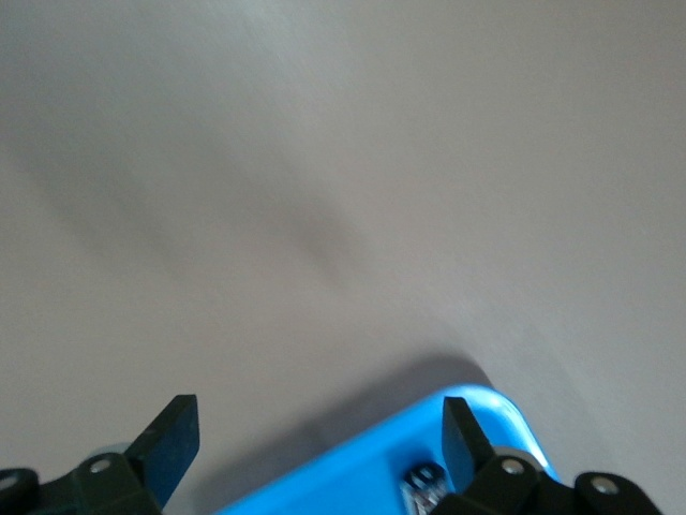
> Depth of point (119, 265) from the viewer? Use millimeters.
264
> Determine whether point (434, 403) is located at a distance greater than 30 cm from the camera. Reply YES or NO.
NO
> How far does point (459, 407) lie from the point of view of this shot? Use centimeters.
14.0
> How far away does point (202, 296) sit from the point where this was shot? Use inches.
10.5
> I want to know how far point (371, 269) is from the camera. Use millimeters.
264
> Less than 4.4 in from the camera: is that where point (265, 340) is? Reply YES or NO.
NO
